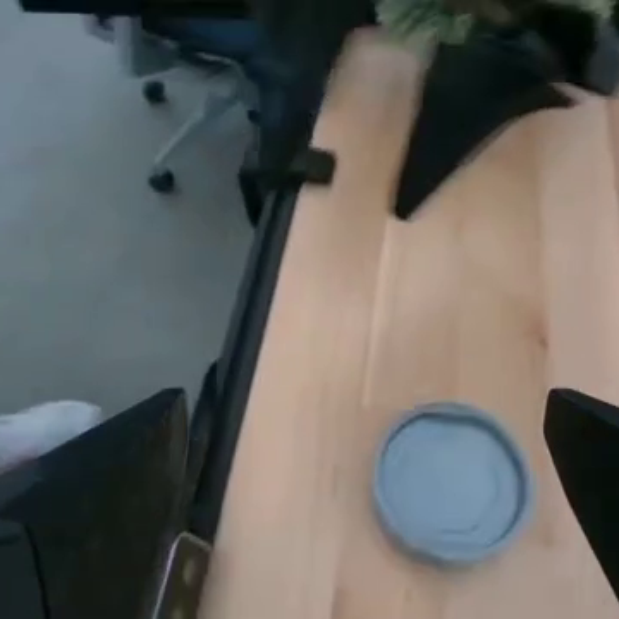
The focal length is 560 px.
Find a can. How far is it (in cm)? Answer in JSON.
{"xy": [453, 482], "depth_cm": 23.4}
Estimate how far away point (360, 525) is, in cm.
25.1
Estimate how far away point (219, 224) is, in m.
1.430
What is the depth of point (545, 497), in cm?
25.3
